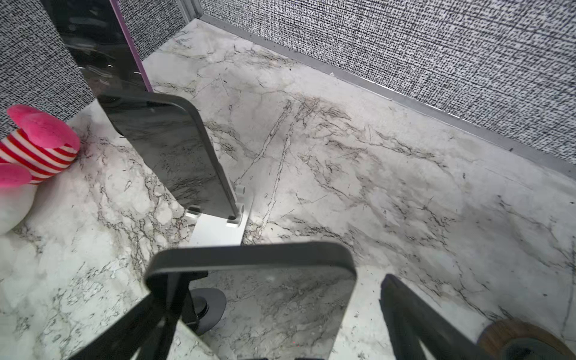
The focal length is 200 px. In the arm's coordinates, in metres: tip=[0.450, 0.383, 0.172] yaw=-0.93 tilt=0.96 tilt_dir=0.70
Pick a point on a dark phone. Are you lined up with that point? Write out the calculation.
Dark phone: at (157, 120)
Where the gripper would land if lowered straight down: (289, 287)
Offset right in the picture ≈ -0.078 m
Offset up in the picture ≈ 0.092 m
Picture right, in the arm's axes = (cos(yaw), sin(yaw)) = (cos(-0.93), sin(-0.93)) = (0.598, -0.802)
Picture up, in the arm's axes = (-sin(yaw), cos(yaw)) = (0.802, 0.598)
Move = offset right × picture right + offset up × picture up = -0.078 × (0.598, -0.802) + 0.092 × (0.802, 0.598) = (0.027, 0.118) m
New position = tip + move = (0.450, 0.383) + (0.027, 0.118) = (0.477, 0.501) m
Length of the move = √(0.027² + 0.118²) = 0.121 m
Lined up (within 0.02 m)? 0.121 ≥ 0.02, so no
